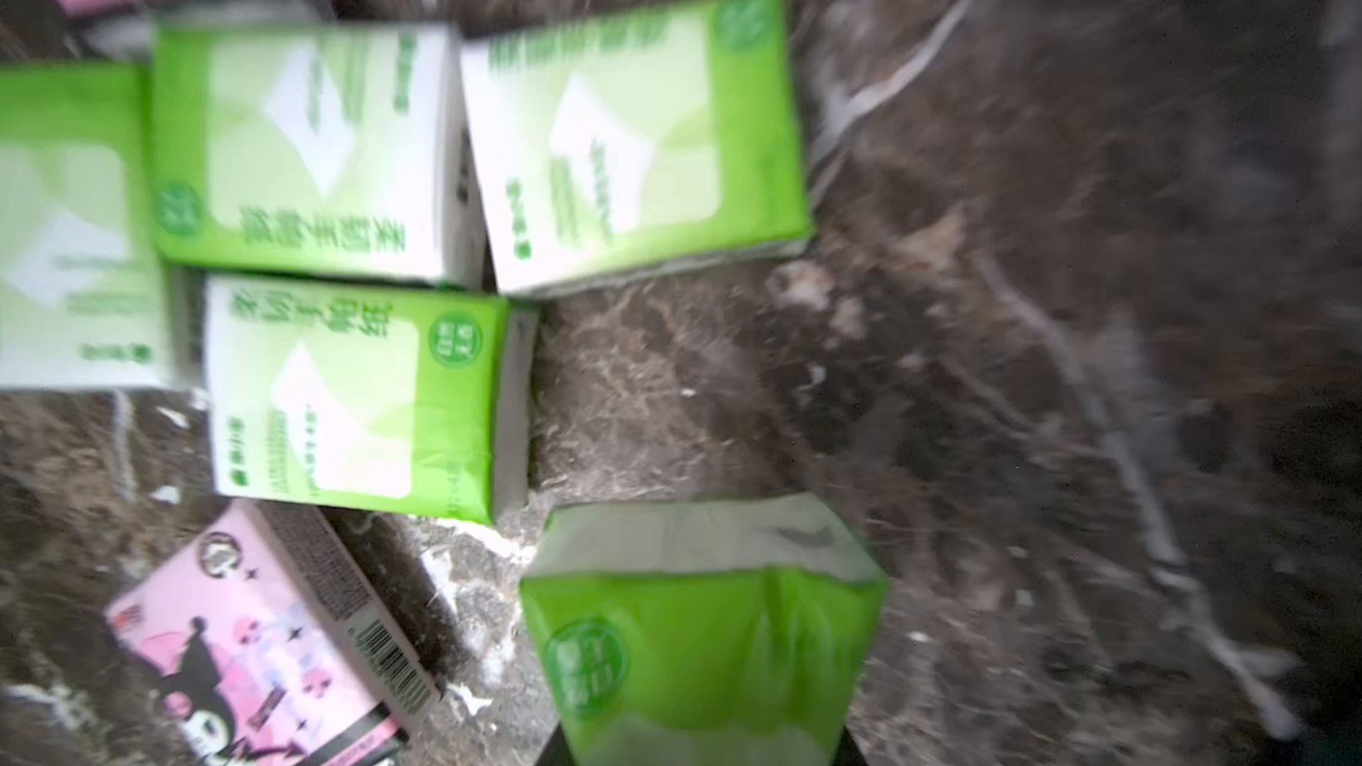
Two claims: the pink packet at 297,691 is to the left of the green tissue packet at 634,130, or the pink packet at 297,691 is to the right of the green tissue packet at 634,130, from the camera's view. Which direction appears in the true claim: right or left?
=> left
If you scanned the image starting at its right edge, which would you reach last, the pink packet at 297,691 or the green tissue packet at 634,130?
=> the pink packet
